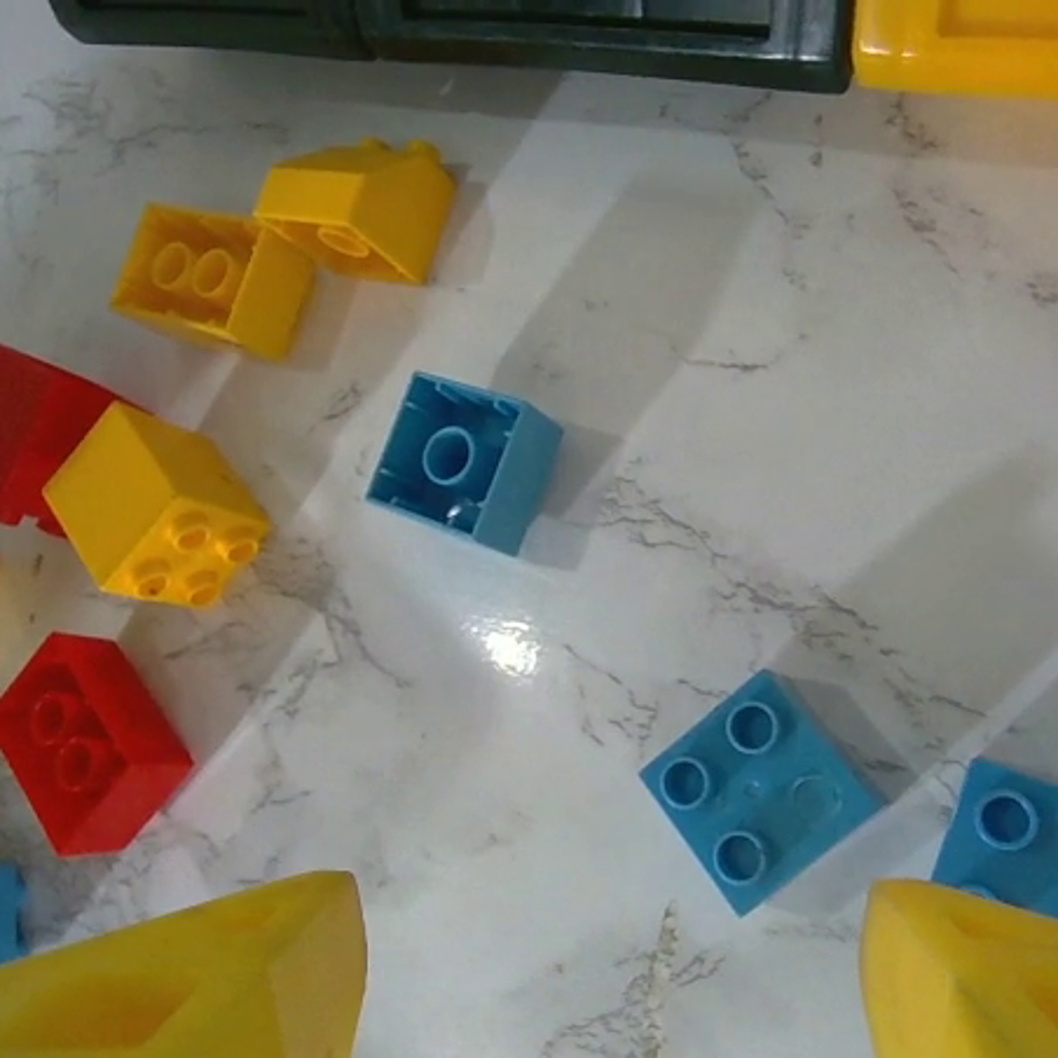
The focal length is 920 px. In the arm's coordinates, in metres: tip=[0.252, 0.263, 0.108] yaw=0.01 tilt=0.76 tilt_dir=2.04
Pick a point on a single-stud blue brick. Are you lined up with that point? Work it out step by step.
Single-stud blue brick: at (471, 455)
Spot straight below the gripper: (782, 872)
Error right in the picture ≈ -0.063 m
Error up in the picture ≈ 0.084 m
Picture right, in the arm's axes = (cos(yaw), sin(yaw)) = (cos(0.01), sin(0.01)) = (1.000, 0.010)
Picture up, in the arm's axes = (-sin(yaw), cos(yaw)) = (-0.010, 1.000)
Move = error right · picture right + error up · picture up = -0.063 · (1.000, 0.010) + 0.084 · (-0.010, 1.000) = (-0.064, 0.083) m
Target = tip + move = (0.252, 0.263) + (-0.064, 0.083) = (0.188, 0.346) m
Distance to move = √((-0.064)² + 0.083²) = 0.105 m
Lined up (within 0.02 m)? 0.105 ≥ 0.02, so no
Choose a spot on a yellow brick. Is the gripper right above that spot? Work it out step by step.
Yellow brick: at (153, 509)
Spot straight below the gripper: (782, 872)
Error right in the picture ≈ -0.143 m
Error up in the picture ≈ 0.077 m
Picture right, in the arm's axes = (cos(yaw), sin(yaw)) = (cos(0.01), sin(0.01)) = (1.000, 0.010)
Picture up, in the arm's axes = (-sin(yaw), cos(yaw)) = (-0.010, 1.000)
Move = error right · picture right + error up · picture up = -0.143 · (1.000, 0.010) + 0.077 · (-0.010, 1.000) = (-0.144, 0.076) m
Target = tip + move = (0.252, 0.263) + (-0.144, 0.076) = (0.108, 0.339) m
Distance to move = √((-0.144)² + 0.076²) = 0.163 m
Lined up (within 0.02 m)? 0.163 ≥ 0.02, so no
